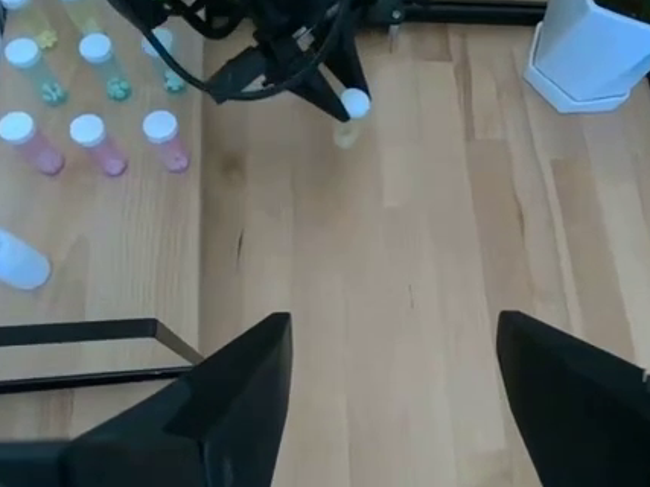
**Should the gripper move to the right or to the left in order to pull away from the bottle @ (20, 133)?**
right

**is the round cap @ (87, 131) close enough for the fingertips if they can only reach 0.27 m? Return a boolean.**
false

